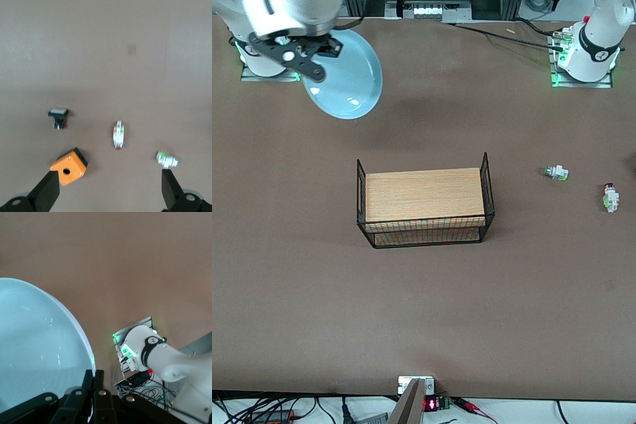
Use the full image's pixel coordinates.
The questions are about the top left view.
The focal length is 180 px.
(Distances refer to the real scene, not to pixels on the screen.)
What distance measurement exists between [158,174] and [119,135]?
199 mm

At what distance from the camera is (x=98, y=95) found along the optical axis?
20.56 inches

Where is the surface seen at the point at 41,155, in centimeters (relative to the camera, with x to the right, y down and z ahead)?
(-21.0, 16.3, 59.0)

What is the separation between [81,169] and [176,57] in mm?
418

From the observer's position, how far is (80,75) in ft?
1.693

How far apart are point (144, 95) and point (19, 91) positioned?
37.6cm

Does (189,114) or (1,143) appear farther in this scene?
(1,143)

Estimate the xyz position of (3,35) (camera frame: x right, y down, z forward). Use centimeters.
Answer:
(-28.7, -19.9, 51.9)

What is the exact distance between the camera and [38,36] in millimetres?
507

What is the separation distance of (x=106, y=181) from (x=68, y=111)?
0.874ft

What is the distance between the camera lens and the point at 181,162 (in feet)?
1.752

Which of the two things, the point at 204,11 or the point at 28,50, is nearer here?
the point at 204,11

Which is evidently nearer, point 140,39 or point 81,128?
point 140,39

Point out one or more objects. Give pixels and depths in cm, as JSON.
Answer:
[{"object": "orange box", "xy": [69, 166], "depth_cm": 51.3}]

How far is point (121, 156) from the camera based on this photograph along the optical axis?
55.6cm

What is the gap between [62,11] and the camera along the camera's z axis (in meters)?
0.483

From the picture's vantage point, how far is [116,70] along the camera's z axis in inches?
19.65

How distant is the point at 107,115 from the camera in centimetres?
53.2
